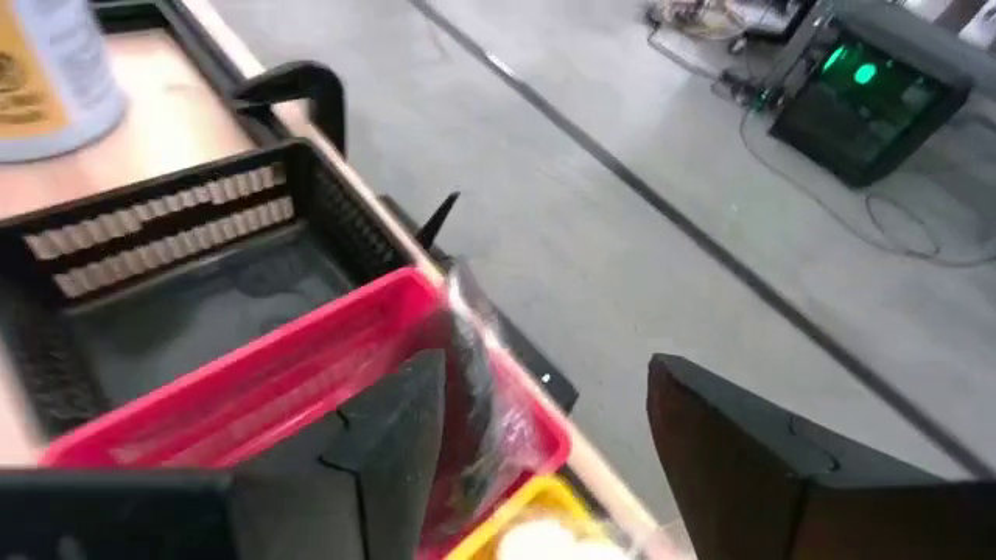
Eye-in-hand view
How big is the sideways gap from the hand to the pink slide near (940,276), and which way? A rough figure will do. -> Not found
